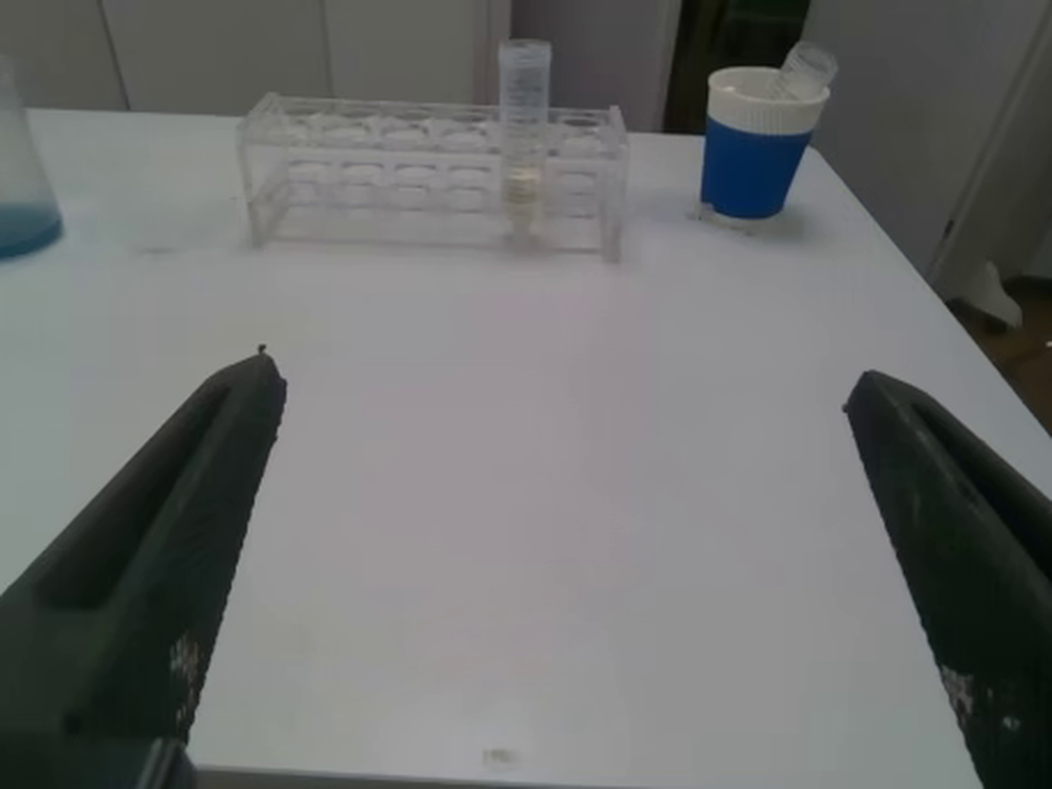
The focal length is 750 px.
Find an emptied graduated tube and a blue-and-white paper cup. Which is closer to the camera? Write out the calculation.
Emptied graduated tube: pixel (521, 53), depth ≈ 42.4 cm
Blue-and-white paper cup: pixel (762, 127), depth ≈ 47.4 cm
Depths: 42.4 < 47.4
Closer: emptied graduated tube
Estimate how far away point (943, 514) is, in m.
0.093
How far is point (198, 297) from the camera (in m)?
0.433
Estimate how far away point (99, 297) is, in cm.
43.0
